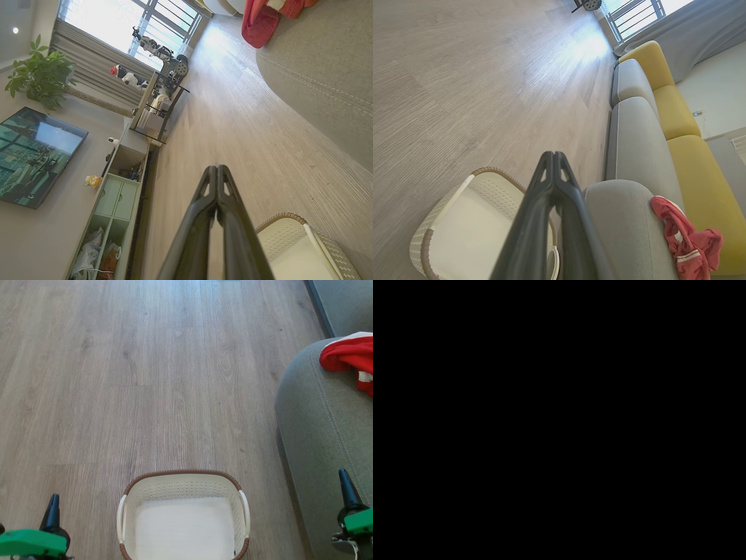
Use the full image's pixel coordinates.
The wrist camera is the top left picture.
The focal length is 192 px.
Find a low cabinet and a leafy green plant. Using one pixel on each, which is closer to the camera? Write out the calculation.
Low cabinet: pixel (118, 198), depth ≈ 174.4 cm
Leafy green plant: pixel (40, 78), depth ≈ 288.4 cm
Depths: 174.4 < 288.4
Closer: low cabinet
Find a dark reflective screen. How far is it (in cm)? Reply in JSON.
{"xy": [25, 155], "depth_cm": 195.7}
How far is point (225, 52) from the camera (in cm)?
176.9
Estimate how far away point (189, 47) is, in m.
3.46
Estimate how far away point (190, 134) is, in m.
1.74
